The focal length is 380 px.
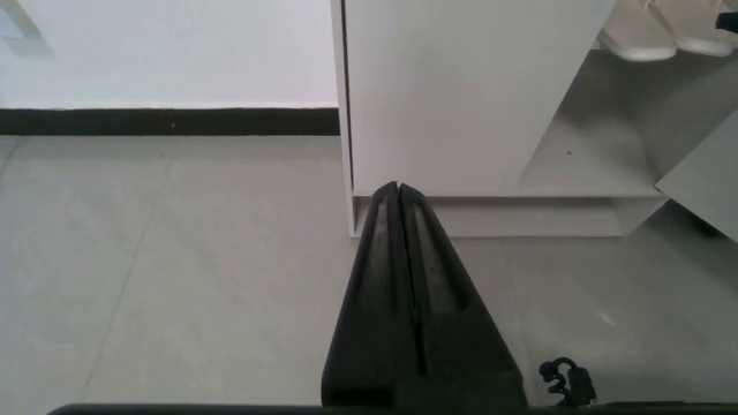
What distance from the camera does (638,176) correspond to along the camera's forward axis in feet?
1.765

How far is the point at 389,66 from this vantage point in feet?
1.172

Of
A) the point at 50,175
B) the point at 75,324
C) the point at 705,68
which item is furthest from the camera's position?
the point at 50,175

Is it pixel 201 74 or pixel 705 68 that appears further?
pixel 201 74

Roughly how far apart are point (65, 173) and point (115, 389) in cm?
43.5

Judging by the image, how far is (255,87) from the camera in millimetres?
669

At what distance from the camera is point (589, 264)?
615mm

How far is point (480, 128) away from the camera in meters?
0.426

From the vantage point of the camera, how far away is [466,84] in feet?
1.237

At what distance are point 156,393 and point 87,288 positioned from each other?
8.43 inches

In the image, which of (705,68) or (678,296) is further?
(678,296)

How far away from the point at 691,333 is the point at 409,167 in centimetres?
50.3

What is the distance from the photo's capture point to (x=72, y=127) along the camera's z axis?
28.55 inches

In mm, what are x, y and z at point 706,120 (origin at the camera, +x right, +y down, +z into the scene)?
(416, -114, 448)

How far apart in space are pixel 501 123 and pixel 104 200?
26.58 inches

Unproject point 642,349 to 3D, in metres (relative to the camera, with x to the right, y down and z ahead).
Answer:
(0.408, 0.200, 0.541)

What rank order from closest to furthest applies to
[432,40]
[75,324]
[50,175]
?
1. [432,40]
2. [75,324]
3. [50,175]

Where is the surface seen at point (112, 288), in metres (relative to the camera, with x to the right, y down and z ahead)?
(-0.396, 0.117, 0.582)

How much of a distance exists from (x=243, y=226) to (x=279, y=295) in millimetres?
145

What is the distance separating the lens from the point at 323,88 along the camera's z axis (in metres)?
0.674

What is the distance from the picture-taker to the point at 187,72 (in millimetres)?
643

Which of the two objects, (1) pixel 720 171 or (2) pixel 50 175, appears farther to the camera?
(2) pixel 50 175

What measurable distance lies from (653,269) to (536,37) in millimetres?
491
